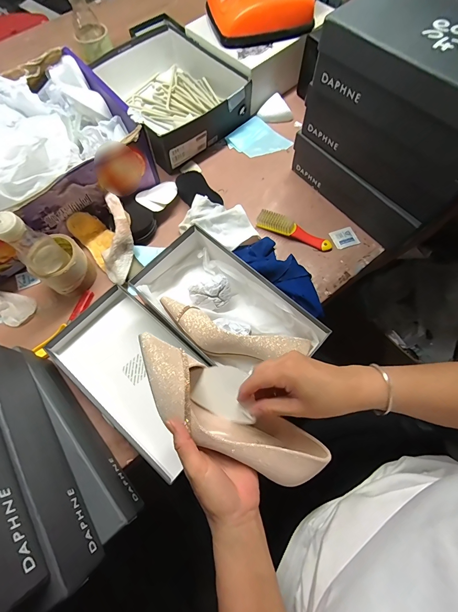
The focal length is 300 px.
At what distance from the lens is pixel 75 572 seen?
0.294m

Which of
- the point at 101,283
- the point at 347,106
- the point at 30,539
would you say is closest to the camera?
the point at 30,539

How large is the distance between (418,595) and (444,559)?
0.030m

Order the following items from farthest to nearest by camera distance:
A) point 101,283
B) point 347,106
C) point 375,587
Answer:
point 101,283
point 347,106
point 375,587

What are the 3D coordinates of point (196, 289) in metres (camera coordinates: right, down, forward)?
(-0.056, -0.029, 0.519)

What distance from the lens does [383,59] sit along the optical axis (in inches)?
15.21

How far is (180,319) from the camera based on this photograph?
469 mm

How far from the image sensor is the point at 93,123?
2.018 ft

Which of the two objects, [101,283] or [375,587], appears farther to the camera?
[101,283]

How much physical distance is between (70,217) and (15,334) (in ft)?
0.788

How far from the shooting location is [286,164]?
26.59 inches

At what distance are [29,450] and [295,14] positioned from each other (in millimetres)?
910

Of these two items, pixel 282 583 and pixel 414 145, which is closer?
pixel 282 583

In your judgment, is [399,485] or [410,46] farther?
[410,46]

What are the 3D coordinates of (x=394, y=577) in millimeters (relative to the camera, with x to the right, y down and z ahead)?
(124, 204, 226)

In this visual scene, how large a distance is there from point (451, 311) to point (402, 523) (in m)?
0.842

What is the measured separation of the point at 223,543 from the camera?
0.288 metres

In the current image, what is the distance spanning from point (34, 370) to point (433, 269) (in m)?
1.054

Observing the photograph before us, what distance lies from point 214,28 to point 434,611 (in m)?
0.962

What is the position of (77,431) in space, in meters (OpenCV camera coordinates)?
(-0.213, 0.176, 0.421)

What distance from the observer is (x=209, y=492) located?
29.5 centimetres

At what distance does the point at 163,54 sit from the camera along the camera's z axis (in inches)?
31.05

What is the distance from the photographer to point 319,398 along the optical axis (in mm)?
316
